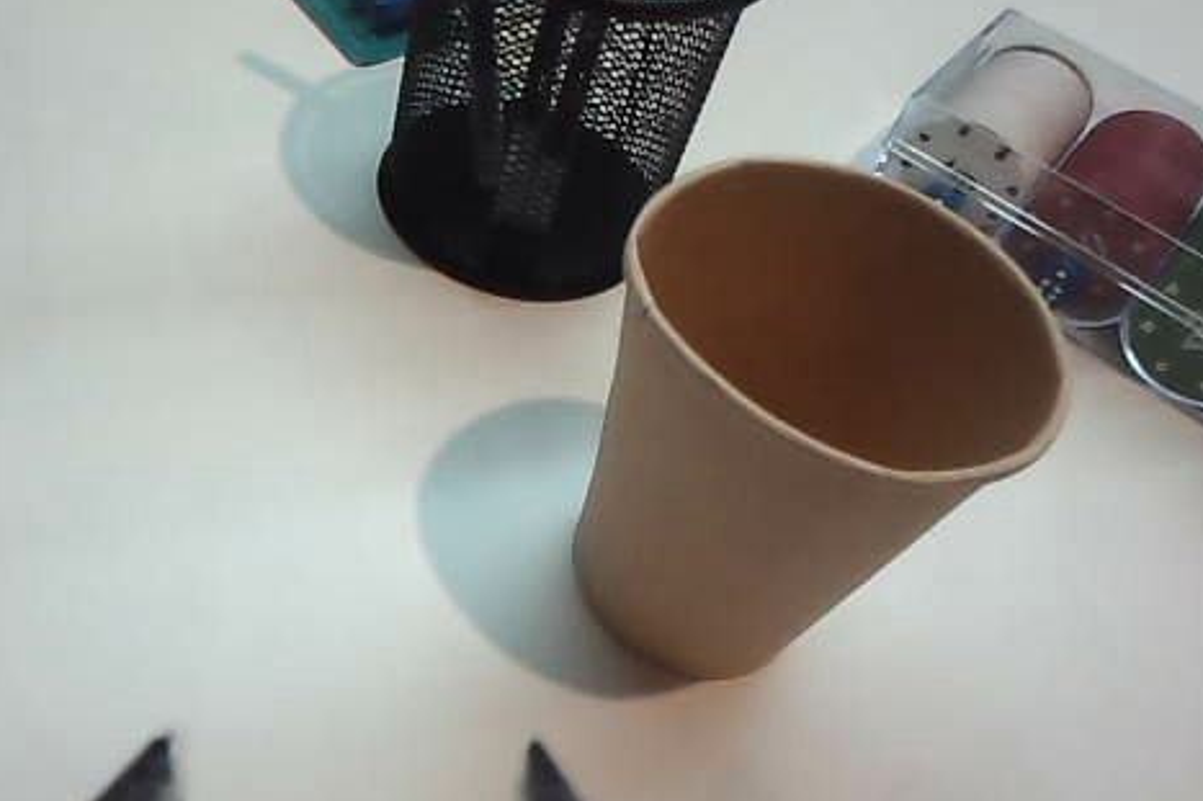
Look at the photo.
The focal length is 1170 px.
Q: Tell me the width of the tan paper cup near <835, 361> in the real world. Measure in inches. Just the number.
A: 3.9
